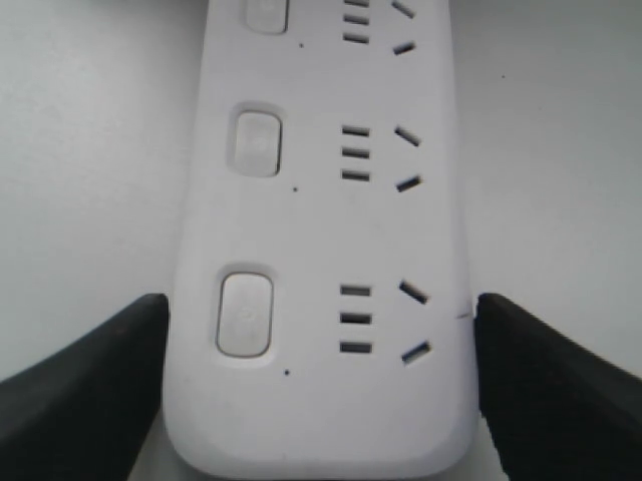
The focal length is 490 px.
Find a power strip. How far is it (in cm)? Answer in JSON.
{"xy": [319, 363], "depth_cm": 10.8}
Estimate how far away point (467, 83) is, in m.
0.17
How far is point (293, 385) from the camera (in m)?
0.10
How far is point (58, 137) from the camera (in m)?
0.14
